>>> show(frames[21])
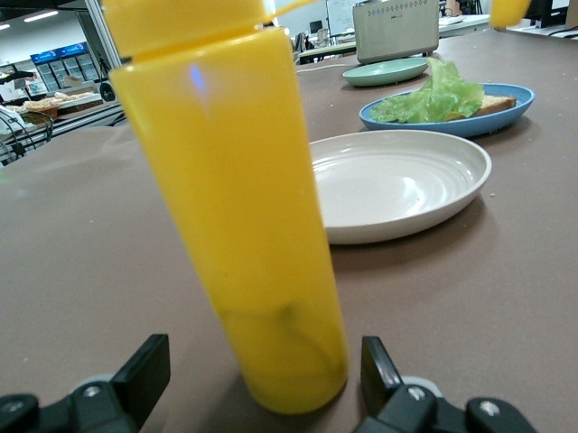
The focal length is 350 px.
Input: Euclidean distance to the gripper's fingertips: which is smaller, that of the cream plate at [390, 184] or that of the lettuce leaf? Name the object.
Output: The cream plate
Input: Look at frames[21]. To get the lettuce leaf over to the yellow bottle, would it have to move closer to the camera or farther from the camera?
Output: Closer
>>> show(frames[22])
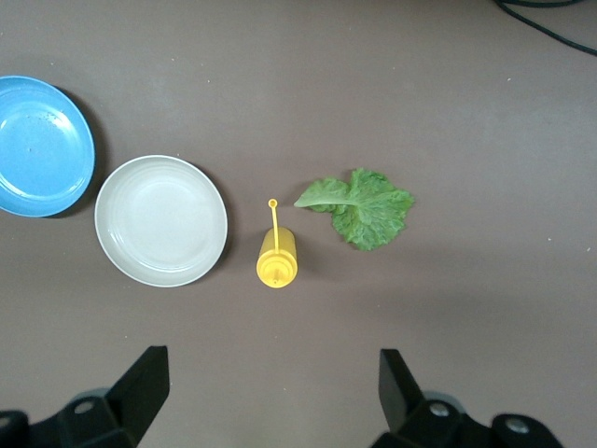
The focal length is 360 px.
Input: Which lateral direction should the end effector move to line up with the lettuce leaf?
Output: Right
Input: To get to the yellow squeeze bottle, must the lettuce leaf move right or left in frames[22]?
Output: Left
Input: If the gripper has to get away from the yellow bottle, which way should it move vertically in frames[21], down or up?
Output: Down
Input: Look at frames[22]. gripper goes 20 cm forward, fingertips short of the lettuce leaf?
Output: Yes
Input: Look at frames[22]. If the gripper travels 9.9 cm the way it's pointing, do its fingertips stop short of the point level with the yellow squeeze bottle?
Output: Yes
